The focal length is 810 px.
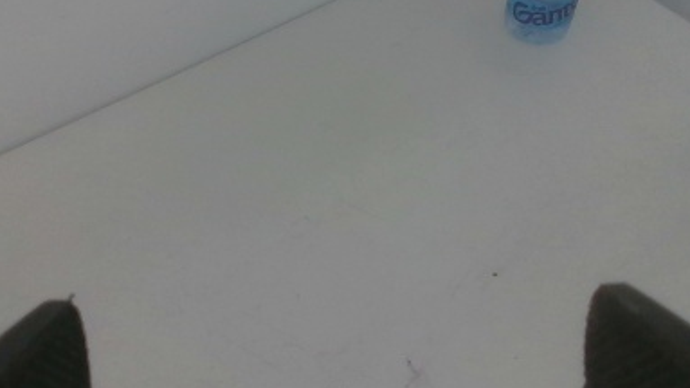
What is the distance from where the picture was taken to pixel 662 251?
0.64m

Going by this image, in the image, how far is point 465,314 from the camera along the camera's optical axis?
1.999ft

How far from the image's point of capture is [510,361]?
1.928ft

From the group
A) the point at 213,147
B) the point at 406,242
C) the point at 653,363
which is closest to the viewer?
the point at 653,363

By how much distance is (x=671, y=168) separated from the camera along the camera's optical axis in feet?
2.27

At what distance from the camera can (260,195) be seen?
2.215 feet

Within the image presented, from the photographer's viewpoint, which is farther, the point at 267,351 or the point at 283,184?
the point at 283,184

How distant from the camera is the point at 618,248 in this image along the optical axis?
25.39 inches

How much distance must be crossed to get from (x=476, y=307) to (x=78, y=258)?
309mm

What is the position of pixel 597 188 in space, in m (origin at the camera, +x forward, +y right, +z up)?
(0.680, 0.207, 0.005)

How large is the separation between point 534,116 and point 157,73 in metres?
0.35

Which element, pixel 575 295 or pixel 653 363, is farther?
pixel 575 295

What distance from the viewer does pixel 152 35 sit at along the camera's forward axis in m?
0.71

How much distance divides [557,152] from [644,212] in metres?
0.09

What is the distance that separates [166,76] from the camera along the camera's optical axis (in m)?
0.76

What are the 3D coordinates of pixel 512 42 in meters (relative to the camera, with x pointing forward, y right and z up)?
(0.787, 0.162, 0.146)

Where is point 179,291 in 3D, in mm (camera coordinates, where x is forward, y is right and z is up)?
(620, -126, -74)

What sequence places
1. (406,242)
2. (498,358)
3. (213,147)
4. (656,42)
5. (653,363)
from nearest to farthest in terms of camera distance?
(653,363), (498,358), (406,242), (213,147), (656,42)

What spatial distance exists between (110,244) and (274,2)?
288 mm

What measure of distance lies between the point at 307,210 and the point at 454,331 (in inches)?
6.07

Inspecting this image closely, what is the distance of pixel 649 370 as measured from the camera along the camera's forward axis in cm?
10.1

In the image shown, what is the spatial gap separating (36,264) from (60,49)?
6.96 inches

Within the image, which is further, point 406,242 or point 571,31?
point 571,31
